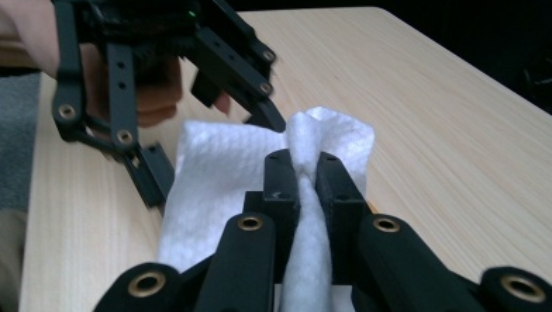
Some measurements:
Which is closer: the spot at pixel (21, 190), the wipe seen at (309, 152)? The wipe seen at (309, 152).
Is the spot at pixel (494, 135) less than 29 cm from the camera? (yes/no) No.
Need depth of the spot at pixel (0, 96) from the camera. 128.5 cm.
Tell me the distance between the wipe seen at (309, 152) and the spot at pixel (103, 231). 19.0 cm.
